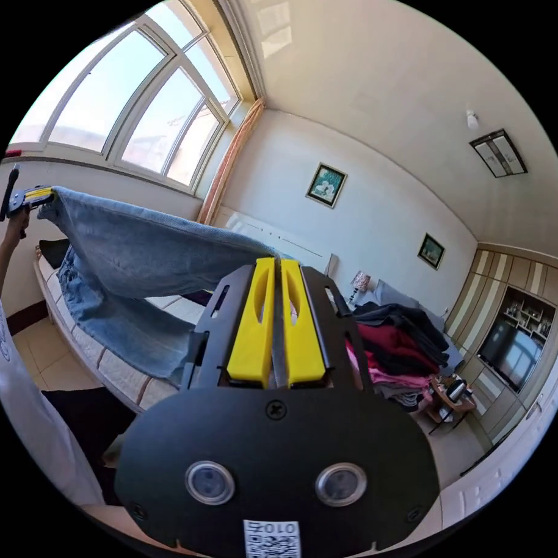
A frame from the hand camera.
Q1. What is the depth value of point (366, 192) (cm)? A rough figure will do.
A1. About 237 cm from the camera.

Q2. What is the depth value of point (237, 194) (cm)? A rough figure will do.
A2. About 248 cm from the camera.

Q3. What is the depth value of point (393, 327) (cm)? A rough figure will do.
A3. About 40 cm from the camera.

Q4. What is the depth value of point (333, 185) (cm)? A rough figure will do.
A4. About 240 cm from the camera.

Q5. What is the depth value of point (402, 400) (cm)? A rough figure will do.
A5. About 36 cm from the camera.

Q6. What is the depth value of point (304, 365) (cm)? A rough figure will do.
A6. About 6 cm from the camera.

